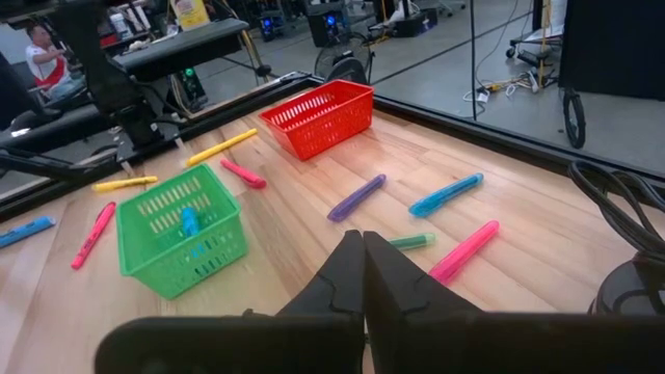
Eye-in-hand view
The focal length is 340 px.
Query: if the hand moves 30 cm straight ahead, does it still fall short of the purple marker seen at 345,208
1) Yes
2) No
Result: 2) No
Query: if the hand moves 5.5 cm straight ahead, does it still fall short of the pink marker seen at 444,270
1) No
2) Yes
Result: 2) Yes
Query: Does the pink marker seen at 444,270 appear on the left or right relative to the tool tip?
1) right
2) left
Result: 1) right
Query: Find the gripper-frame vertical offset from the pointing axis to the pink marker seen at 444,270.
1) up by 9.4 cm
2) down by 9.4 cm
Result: 2) down by 9.4 cm
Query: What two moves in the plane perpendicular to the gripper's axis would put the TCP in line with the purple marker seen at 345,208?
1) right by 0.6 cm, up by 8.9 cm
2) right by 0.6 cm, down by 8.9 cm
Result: 2) right by 0.6 cm, down by 8.9 cm
